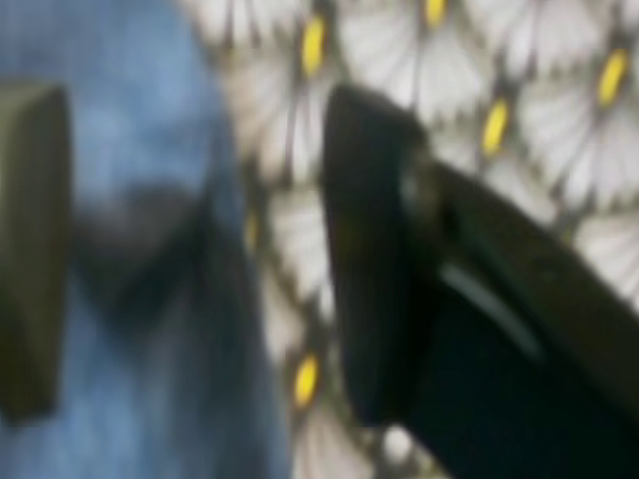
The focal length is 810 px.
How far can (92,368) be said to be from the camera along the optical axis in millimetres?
137

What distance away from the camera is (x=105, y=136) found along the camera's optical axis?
138mm

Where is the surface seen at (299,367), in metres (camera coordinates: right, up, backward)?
(-0.004, -0.023, -0.149)

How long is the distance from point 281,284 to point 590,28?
0.080m

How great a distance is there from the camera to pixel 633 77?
6.68 inches

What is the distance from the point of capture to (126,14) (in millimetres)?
141

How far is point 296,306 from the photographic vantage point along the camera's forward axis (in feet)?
0.488

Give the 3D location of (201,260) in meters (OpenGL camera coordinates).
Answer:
(-0.021, -0.004, -0.143)

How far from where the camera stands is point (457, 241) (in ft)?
0.285

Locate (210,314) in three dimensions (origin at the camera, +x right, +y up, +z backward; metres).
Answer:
(-0.020, -0.013, -0.143)

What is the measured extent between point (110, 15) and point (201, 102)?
23 mm

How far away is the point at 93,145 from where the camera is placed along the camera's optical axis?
0.137 meters

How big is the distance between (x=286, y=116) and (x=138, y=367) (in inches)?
2.07

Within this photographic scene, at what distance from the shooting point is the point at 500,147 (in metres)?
0.161

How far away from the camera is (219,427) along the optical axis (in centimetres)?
14.3

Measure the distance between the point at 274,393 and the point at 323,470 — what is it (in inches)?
0.65
